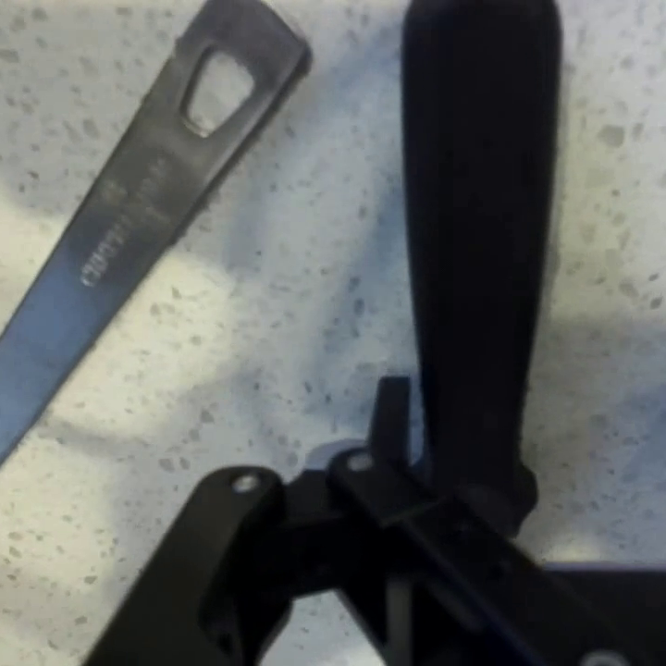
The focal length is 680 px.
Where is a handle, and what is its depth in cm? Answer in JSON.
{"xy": [479, 43], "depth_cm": 11.8}
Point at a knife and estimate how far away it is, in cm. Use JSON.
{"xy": [170, 160], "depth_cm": 14.5}
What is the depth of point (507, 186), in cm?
13.0
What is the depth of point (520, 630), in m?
0.074
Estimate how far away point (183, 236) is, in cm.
15.4
